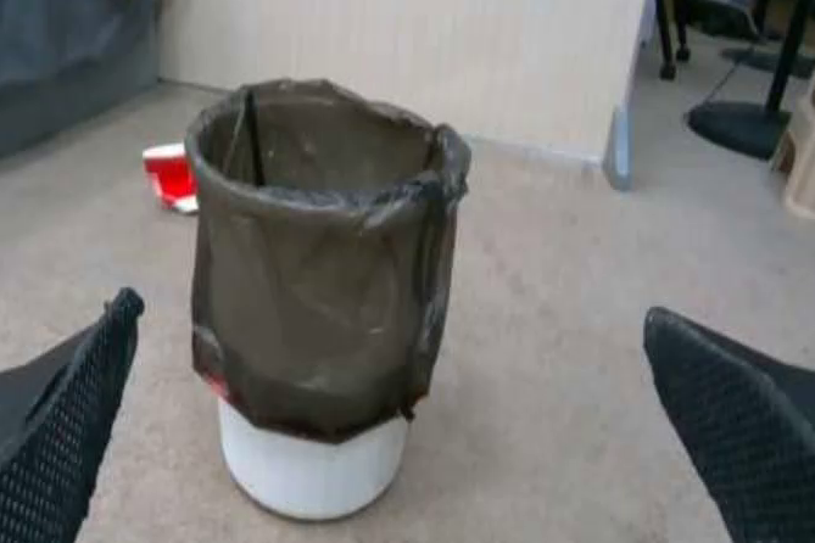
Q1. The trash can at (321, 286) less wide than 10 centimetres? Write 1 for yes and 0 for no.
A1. 0

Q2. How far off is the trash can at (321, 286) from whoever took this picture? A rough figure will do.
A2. Roughly 0.45 metres.

